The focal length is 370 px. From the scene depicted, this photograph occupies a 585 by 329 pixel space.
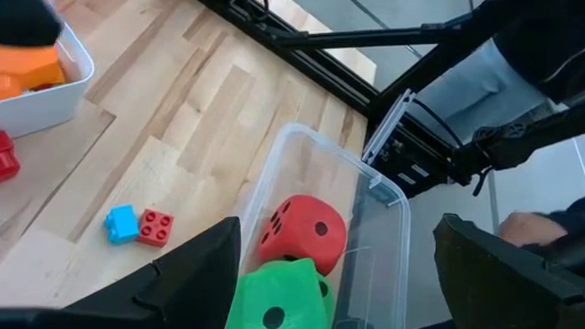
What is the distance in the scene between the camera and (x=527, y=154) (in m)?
0.681

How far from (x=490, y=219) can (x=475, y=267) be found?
2646mm

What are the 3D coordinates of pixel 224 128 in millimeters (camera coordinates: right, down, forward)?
(-97, -52, 529)

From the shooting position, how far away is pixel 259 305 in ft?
0.950

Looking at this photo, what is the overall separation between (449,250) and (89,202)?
394mm

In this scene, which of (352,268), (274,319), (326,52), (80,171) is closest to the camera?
(274,319)

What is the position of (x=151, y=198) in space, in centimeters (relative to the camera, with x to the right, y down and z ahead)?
(-16.3, 3.9, 42.9)

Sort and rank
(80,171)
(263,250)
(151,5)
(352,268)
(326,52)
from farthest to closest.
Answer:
(326,52) → (151,5) → (352,268) → (263,250) → (80,171)

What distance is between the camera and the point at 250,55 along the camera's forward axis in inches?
24.62

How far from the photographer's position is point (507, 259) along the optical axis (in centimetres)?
7.3

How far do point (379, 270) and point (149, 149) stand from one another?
1.031ft

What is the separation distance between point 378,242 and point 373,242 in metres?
0.011

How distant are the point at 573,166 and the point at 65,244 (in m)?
4.491

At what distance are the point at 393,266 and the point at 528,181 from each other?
3112 mm

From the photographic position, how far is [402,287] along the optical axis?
1.263 feet

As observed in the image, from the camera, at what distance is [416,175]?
80.1cm

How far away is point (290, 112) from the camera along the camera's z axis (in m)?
0.616

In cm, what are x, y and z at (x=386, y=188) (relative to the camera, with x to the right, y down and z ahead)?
(11.9, 3.0, 46.3)

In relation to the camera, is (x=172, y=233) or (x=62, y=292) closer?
(x=62, y=292)

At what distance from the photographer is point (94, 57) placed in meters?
0.470

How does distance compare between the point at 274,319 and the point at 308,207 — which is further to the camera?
the point at 308,207

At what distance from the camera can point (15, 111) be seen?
0.345m

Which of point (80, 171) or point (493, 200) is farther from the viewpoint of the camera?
point (493, 200)
